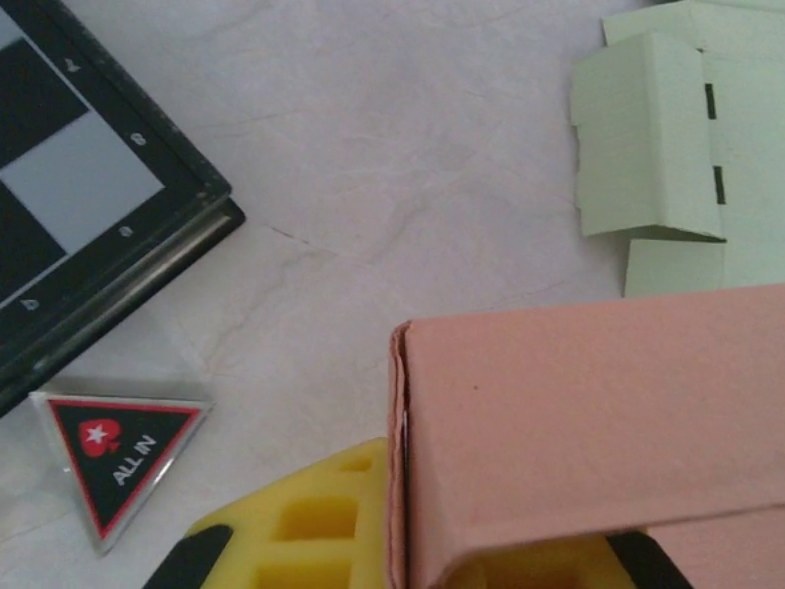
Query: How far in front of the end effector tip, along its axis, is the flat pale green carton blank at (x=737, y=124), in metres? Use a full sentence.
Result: The along-axis distance from the fingertips to the flat pale green carton blank at (x=737, y=124) works out to 0.203 m.
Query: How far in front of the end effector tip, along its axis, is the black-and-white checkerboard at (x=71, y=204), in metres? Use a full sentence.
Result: The along-axis distance from the fingertips to the black-and-white checkerboard at (x=71, y=204) works out to 0.113 m.
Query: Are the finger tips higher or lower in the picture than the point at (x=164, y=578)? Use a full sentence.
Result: The finger tips are higher in the picture.
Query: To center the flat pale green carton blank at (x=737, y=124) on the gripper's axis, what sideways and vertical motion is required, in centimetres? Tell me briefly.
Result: You'd move 16.7 cm to the right and 2.3 cm up.
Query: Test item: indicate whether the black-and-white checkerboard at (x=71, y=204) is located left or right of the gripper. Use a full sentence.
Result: To center on the black-and-white checkerboard at (x=71, y=204), the arm must translate left.
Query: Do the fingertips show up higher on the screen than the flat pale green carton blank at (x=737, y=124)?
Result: No.
